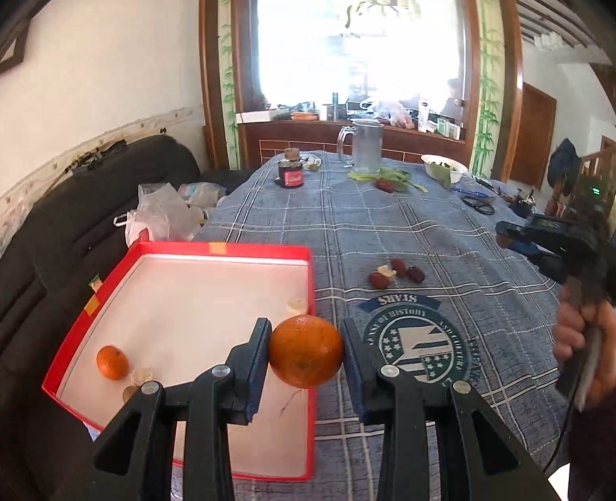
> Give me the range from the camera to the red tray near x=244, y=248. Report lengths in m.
0.316 m.
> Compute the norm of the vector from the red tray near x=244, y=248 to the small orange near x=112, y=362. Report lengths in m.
0.215 m.
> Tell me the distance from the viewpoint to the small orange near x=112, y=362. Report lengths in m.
0.148 m.
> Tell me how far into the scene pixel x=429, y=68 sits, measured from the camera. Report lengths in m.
0.887 m.
